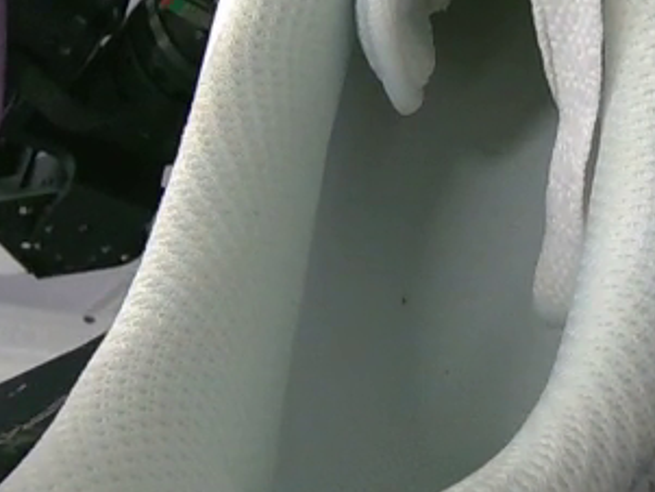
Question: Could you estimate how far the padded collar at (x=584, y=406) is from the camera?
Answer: ~3.5 inches.

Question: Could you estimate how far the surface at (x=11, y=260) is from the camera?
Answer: ~15.6 inches.

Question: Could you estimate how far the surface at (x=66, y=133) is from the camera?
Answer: ~13.6 inches.

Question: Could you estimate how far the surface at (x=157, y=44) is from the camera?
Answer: ~12.1 inches.

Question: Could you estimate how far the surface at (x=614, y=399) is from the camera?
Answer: ~3.5 inches.

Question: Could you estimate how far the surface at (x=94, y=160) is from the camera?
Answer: ~14.0 inches.

